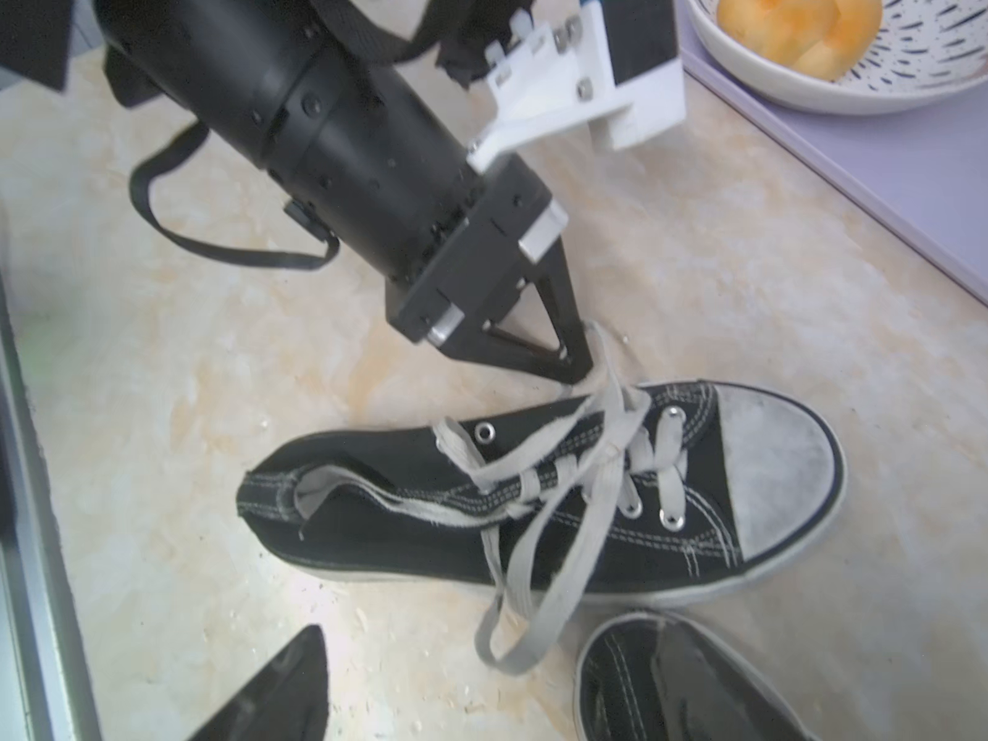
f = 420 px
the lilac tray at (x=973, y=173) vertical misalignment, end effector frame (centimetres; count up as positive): 8.6
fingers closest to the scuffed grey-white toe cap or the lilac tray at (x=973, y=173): scuffed grey-white toe cap
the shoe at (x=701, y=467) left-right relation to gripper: right
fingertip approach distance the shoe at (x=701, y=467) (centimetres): 8.4
